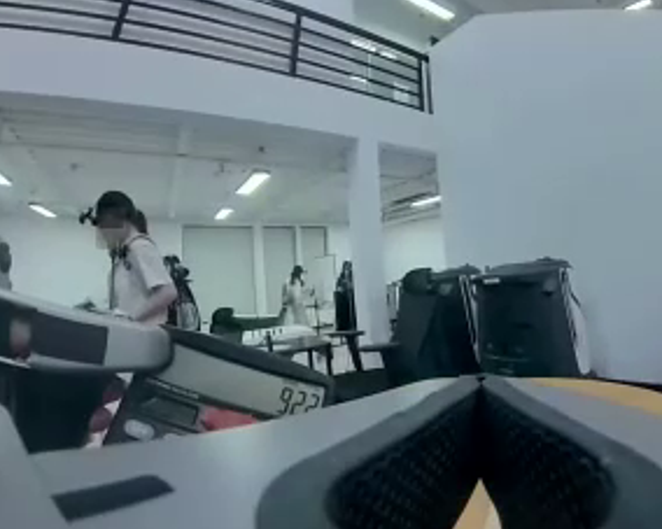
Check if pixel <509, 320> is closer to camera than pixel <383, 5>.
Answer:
yes
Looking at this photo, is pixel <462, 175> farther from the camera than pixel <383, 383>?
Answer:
yes
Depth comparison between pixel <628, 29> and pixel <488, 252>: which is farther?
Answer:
I'd go with pixel <488, 252>.
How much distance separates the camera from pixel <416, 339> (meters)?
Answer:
Close to 2.03 m.
